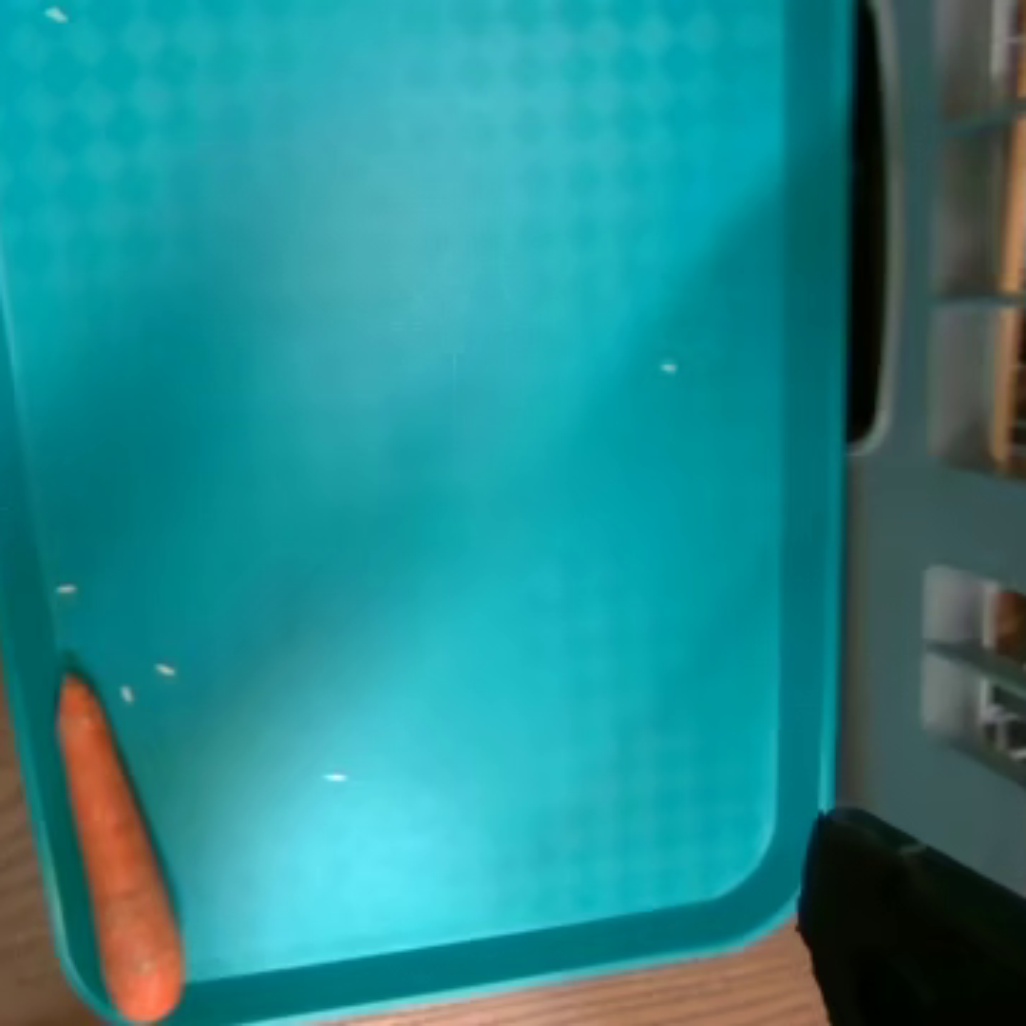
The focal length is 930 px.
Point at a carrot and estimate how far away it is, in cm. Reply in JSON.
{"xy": [135, 921], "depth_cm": 32.4}
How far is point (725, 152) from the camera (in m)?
0.324
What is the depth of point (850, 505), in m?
0.347
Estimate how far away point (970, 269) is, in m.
0.283
